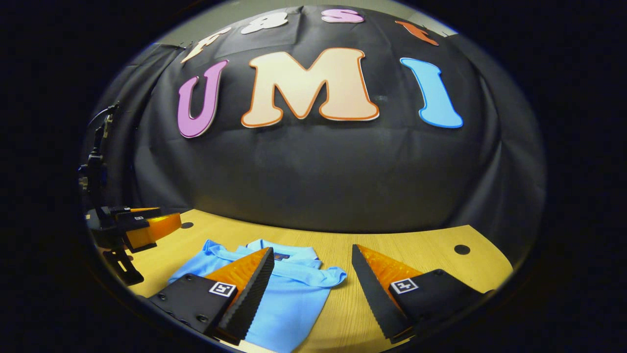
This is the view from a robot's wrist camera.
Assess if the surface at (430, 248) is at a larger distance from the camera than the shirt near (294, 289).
Yes
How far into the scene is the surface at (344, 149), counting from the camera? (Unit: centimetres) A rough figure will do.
Estimated at 36 cm.
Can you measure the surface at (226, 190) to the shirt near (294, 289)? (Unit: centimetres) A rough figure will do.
Straight line: 38 cm.
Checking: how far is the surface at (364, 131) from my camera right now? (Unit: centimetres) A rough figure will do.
The camera is 34 cm from the surface at (364, 131).
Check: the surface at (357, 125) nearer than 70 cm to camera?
Yes
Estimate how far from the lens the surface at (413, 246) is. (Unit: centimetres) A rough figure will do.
About 30 cm from the camera.
